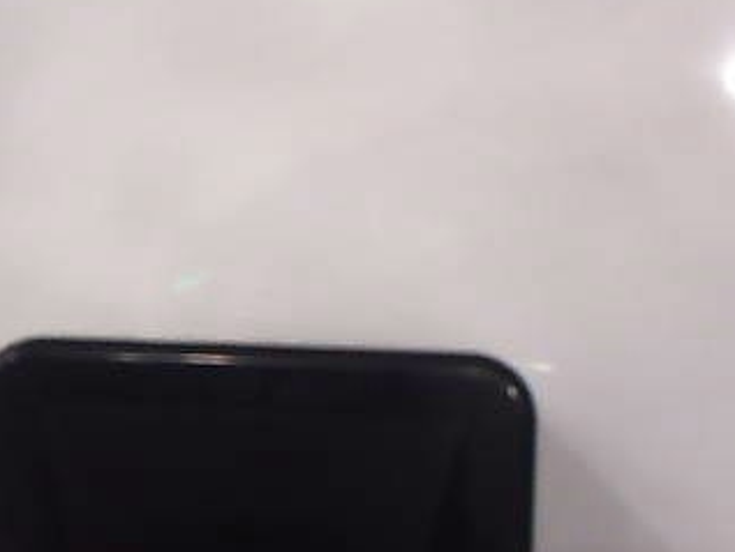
Is the spot at <424, 530> more than 5 centimetres from where the picture was taken? Yes or no? Answer: yes
What distance separates the spot at <454, 460> from the camera? Roughly is fine. Say it as you would aloud. Answer: nine centimetres
How far is the spot at <8, 377> from where the picture was taken? Roughly is fine. Say it as you would aloud. Answer: nine centimetres
What's the depth to the spot at <142, 504>? Roughly is fine. Say it as you would aloud. Answer: nine centimetres
